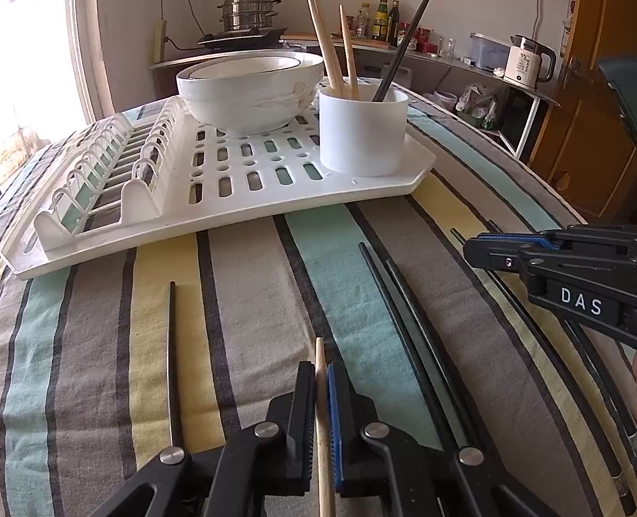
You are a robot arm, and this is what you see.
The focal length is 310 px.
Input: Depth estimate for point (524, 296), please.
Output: 166 mm
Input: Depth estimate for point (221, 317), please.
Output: 148 mm
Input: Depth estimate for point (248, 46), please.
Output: 1056 mm
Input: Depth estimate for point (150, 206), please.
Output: 184 mm
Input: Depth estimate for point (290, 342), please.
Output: 140 mm
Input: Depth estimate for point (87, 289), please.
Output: 155 mm
